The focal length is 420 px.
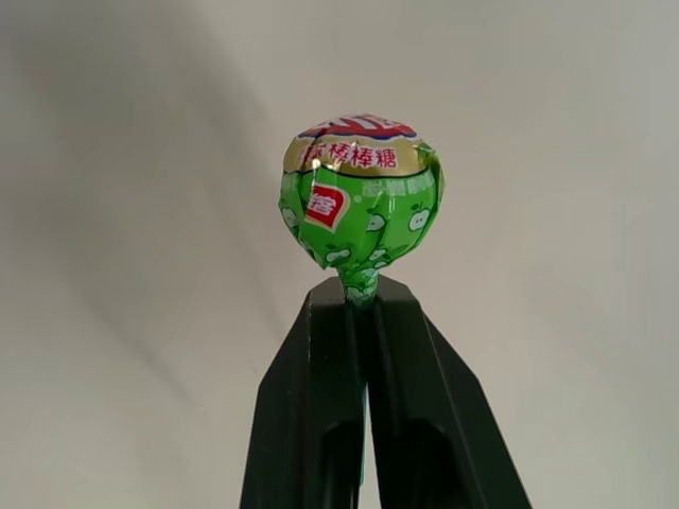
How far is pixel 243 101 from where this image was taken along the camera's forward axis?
13.5 cm

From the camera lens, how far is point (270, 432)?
0.200 ft

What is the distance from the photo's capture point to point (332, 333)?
0.072 m

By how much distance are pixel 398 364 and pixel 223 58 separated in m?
0.117

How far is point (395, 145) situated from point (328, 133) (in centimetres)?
1.2

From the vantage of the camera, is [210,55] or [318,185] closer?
[318,185]

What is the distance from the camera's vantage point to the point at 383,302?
0.079 metres

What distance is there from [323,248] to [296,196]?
0.010 m

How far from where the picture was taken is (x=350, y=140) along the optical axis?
72mm

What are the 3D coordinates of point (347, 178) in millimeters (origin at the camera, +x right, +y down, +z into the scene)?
(2, -12, 69)

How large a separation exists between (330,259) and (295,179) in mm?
15

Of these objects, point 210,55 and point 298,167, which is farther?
point 210,55

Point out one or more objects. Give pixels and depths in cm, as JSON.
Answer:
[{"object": "green lollipop", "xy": [361, 202], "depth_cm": 6.9}]

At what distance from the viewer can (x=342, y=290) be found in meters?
0.085

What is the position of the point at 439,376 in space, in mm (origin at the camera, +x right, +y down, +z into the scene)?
(16, 20, 65)

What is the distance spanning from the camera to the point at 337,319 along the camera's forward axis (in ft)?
0.247

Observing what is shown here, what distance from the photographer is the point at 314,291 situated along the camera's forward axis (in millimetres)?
84
